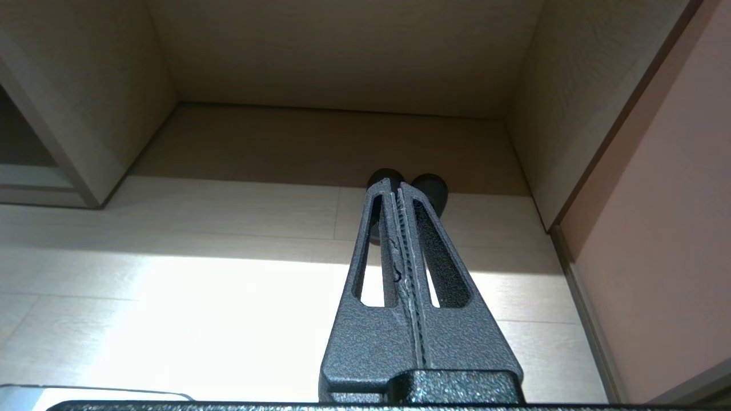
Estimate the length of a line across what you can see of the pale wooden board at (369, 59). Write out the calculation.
True size ≈ 112.5 cm
Edge pixels: (167, 59), (522, 59)
Size in the image = 522 - 167 = 355 px
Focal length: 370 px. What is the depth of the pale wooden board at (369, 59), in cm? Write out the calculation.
Depth = focal length × true size / size in the image = 370 × 112.5 / 355 = 117.3 cm
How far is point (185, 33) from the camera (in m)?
1.12
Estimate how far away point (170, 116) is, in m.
1.23
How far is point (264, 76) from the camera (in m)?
1.22
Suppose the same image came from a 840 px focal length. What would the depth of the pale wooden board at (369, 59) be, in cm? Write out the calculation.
Depth = focal length × true size / size in the image = 840 × 112.5 / 355 = 266.2 cm
